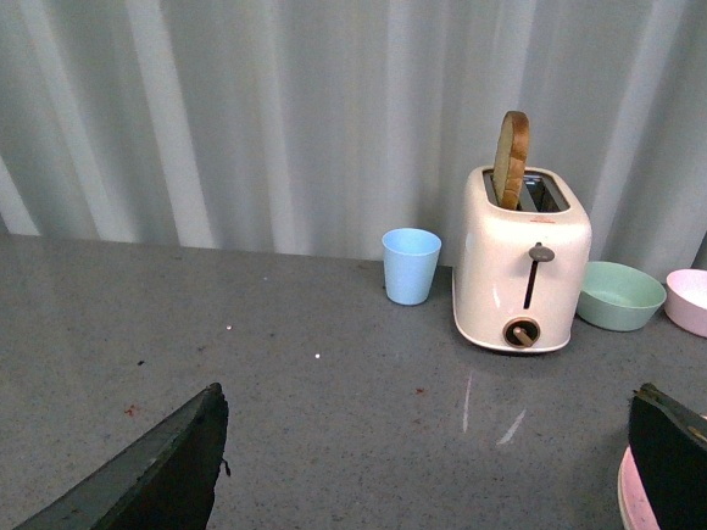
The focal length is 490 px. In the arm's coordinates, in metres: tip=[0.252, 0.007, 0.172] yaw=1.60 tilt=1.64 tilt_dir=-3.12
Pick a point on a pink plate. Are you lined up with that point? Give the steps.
Pink plate: pixel (633, 498)
Going straight down, the gripper lands: below the picture
Error right in the picture ≈ 0.200 m
Error up in the picture ≈ 0.192 m
Picture right, in the arm's axes = (cos(yaw), sin(yaw)) = (cos(1.60), sin(1.60)) = (-0.029, 1.000)
Picture up, in the arm's axes = (-sin(yaw), cos(yaw)) = (-1.000, -0.029)
Move = error right * picture right + error up * picture up = 0.200 * (-0.029, 1.000) + 0.192 * (-1.000, -0.029) = (-0.198, 0.194) m
Goal = tip + move = (0.252, 0.007) + (-0.198, 0.194) = (0.054, 0.201) m
Length of the move = sqrt((-0.198)^2 + 0.194^2) = 0.277 m
Lined up (within 0.02 m)? 0.277 >= 0.02, so no
